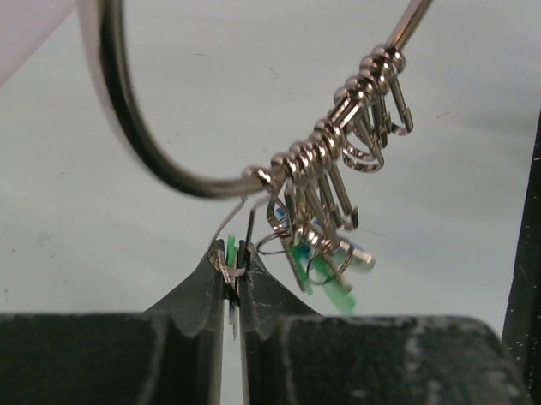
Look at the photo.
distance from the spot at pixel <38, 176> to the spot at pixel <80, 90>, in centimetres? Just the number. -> 14.9
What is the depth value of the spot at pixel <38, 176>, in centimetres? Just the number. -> 43.5
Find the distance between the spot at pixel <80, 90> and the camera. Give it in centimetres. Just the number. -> 50.7
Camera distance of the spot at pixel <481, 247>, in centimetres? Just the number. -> 31.5
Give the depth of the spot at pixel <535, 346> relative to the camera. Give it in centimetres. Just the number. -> 27.4
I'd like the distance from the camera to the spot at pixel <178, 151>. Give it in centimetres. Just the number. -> 41.8
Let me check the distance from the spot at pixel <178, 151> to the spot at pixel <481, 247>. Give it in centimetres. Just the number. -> 31.1
